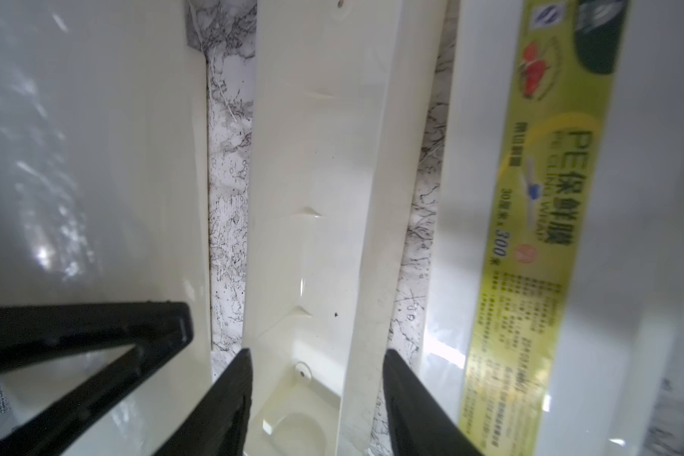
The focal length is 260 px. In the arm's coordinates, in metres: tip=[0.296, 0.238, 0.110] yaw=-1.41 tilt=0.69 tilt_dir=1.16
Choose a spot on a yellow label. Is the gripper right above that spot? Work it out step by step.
Yellow label: at (567, 51)
Spot straight below the gripper: (404, 287)
Offset right in the picture ≈ 0.067 m
Offset up in the picture ≈ 0.110 m
Picture right, in the arm's axes = (cos(yaw), sin(yaw)) = (cos(-1.41), sin(-1.41)) = (0.160, -0.987)
Picture up, in the arm's axes = (-sin(yaw), cos(yaw)) = (0.987, 0.160)
Move = offset right · picture right + offset up · picture up = 0.067 · (0.160, -0.987) + 0.110 · (0.987, 0.160) = (0.119, -0.049) m
Goal = tip + move = (0.296, 0.238) + (0.119, -0.049) = (0.415, 0.189) m
Distance to move = √(0.119² + (-0.049)²) = 0.129 m
Lined up (within 0.02 m)? 0.129 ≥ 0.02, so no
